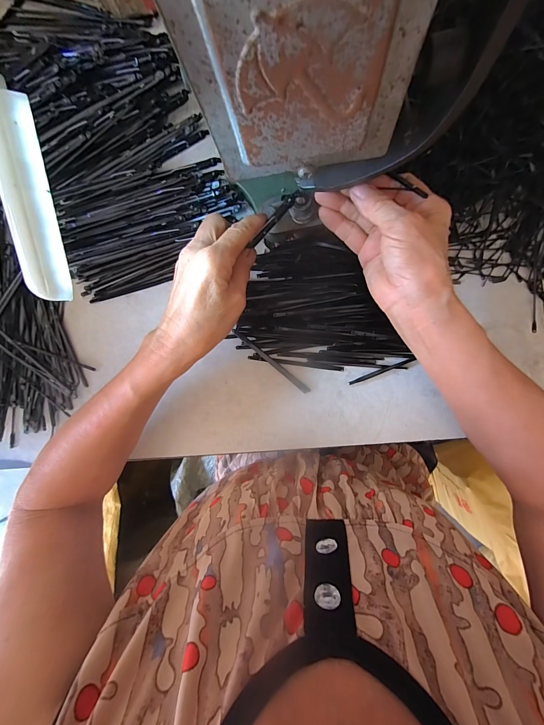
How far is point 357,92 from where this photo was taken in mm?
126

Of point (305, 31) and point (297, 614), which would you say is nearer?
point (305, 31)

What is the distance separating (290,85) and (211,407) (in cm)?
27.5

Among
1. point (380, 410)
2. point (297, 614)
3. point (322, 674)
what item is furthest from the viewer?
point (380, 410)

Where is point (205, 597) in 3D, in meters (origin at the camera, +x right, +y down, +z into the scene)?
(-0.041, 0.145, 0.189)

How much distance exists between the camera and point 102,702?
6.04 inches

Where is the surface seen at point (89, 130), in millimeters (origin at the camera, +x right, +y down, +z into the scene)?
(-200, -254, 335)

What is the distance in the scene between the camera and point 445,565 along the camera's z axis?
205mm

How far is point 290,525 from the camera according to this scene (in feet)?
0.782

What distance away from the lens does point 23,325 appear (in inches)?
14.00

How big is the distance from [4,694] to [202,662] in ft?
0.355

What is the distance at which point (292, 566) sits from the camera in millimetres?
207

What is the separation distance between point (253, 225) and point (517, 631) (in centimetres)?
31.0

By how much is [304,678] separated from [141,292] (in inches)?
13.66

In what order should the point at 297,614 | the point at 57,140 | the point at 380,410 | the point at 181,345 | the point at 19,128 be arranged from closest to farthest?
1. the point at 19,128
2. the point at 297,614
3. the point at 181,345
4. the point at 380,410
5. the point at 57,140

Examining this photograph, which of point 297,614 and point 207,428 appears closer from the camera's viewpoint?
point 297,614

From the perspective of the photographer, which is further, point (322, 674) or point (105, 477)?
point (105, 477)

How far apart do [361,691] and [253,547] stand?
0.329ft

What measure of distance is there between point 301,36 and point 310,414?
27.2 centimetres

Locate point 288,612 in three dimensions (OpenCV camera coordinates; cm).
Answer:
(1.0, 14.5, 17.8)

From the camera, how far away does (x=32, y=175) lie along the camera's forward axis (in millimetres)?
131

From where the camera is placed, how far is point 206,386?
1.093ft

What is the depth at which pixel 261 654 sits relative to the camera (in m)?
0.159
